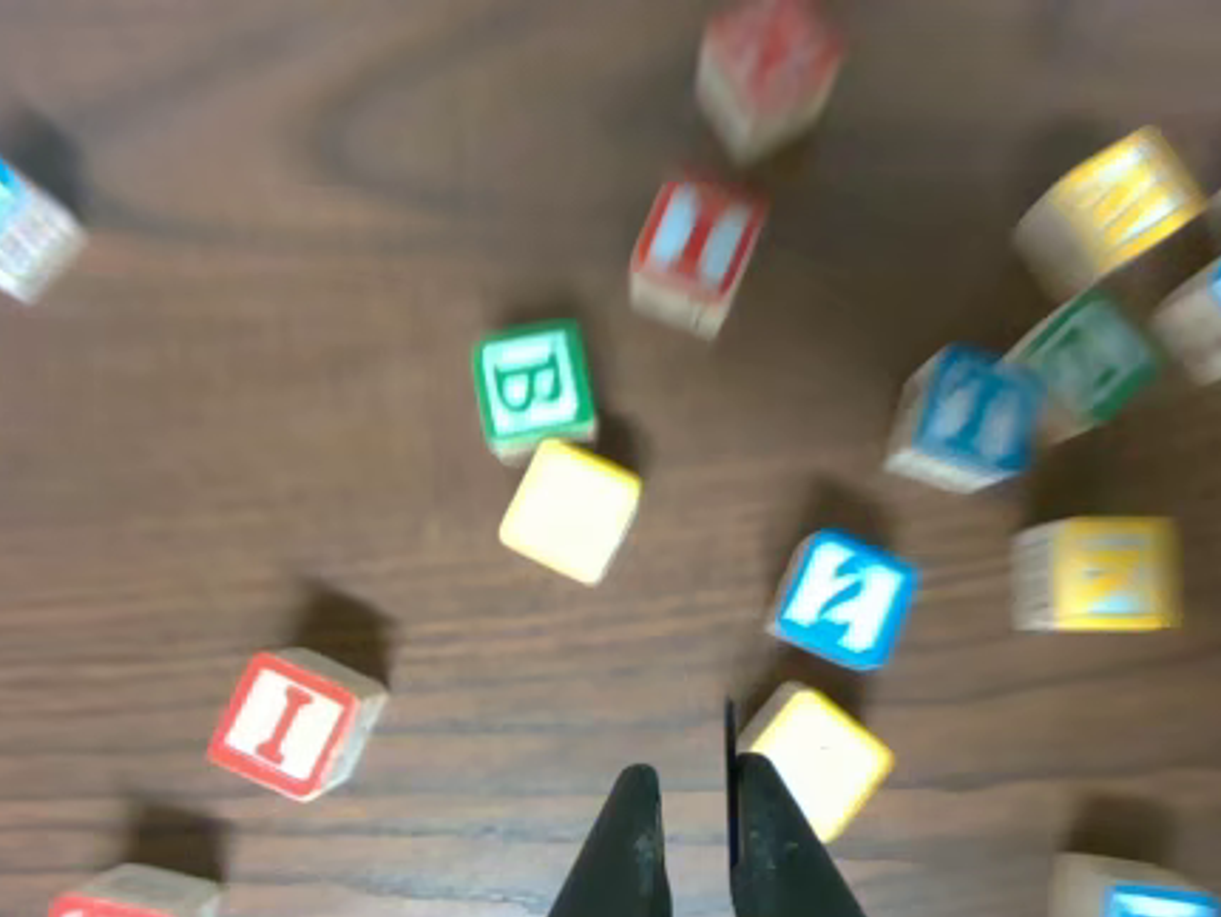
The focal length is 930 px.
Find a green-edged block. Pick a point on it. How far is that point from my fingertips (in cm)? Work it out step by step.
Where the fingertips would meet: pixel (673, 845), depth ≈ 9.5 cm
Green-edged block: pixel (535, 401), depth ≈ 25.5 cm
Forward = object depth - fingertip depth = 25.5 - 9.5 = 16.0 cm
Right of the fingertips ≈ -3.8 cm
Down from the fingertips ≈ -6.4 cm
Total distance = √(forward² + right² + down²) = √(16.0² + (-3.8)² + (-6.4)²) = 17.6 cm
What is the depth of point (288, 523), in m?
0.28
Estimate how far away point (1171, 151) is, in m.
0.30
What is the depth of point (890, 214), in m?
0.30
